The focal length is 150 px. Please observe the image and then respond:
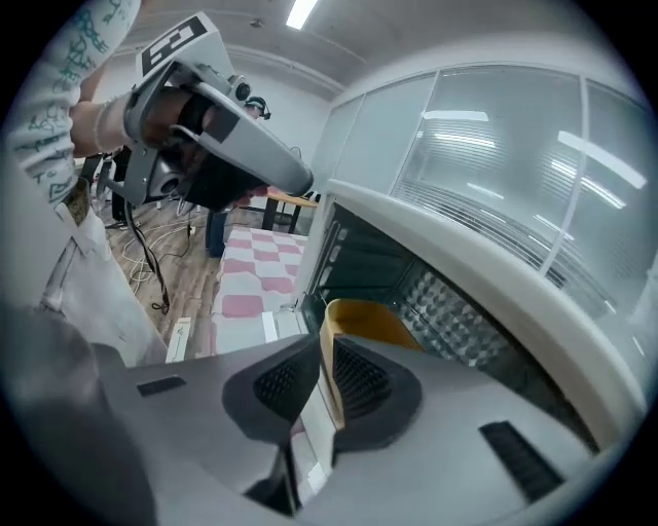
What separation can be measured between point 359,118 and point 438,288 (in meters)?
2.211

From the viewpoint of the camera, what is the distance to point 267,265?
43.5 cm

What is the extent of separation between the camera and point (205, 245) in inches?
60.42

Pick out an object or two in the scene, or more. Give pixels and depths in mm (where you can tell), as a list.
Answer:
- microwave (468, 269): 62 mm
- yellow food container (365, 321)

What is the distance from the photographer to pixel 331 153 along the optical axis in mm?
2067

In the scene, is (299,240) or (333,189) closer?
(333,189)

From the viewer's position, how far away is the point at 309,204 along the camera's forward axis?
63.03 inches

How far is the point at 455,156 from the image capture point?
2.237 ft

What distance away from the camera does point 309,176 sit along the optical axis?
100mm

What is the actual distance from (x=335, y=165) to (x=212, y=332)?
2224 mm

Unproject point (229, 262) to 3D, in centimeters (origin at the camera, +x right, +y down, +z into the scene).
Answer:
(-26.8, 0.9, 38.0)

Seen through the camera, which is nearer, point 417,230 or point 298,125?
point 417,230

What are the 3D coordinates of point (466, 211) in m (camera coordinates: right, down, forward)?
(0.753, -0.264, 0.664)

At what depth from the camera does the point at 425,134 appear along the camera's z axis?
2.769ft

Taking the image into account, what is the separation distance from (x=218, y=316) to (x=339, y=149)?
2315 mm

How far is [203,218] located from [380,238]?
108.81 inches

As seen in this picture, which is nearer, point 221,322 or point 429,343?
point 221,322

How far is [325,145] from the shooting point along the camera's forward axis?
2283 millimetres
